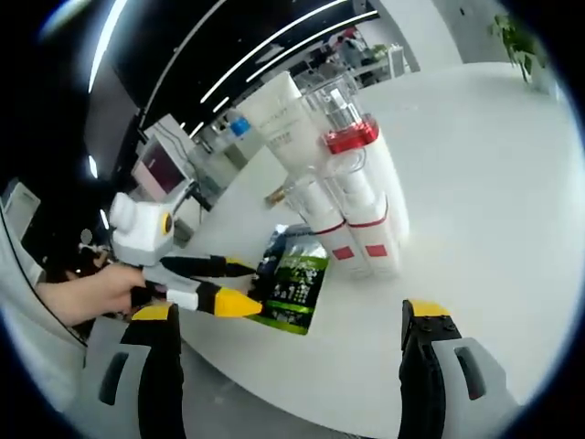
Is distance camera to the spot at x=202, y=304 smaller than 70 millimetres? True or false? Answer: False
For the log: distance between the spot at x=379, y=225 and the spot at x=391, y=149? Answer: 257 millimetres
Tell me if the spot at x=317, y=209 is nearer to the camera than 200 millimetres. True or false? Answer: True
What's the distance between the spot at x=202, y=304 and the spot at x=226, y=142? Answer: 3380 millimetres
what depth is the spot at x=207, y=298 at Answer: 167 millimetres
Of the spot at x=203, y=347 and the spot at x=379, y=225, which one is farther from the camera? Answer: The spot at x=203, y=347
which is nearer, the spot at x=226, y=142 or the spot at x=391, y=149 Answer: The spot at x=391, y=149
